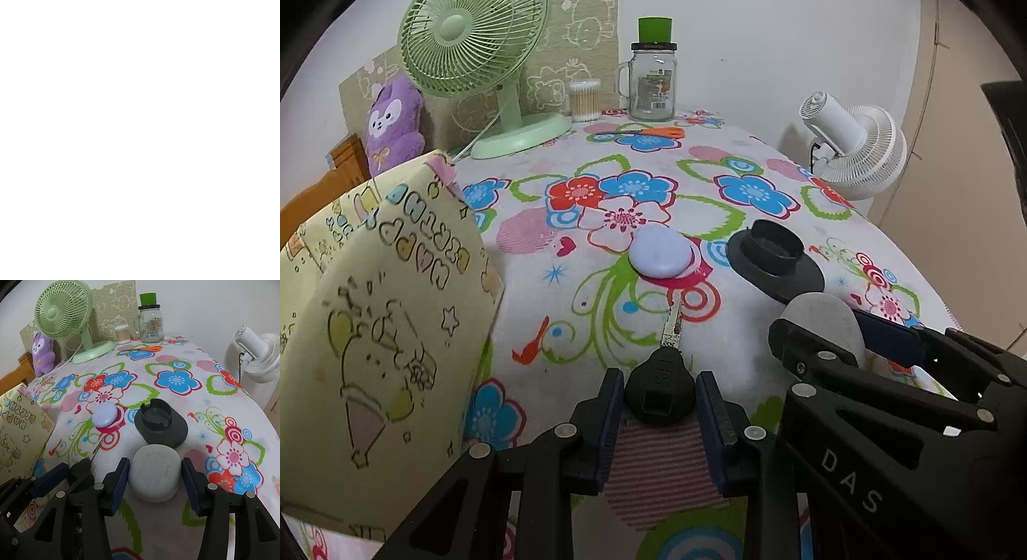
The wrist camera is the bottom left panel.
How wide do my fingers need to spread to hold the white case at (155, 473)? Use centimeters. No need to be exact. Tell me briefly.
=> I'd estimate 4 cm.
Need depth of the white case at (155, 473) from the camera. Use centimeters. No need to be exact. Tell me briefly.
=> Around 10 cm.
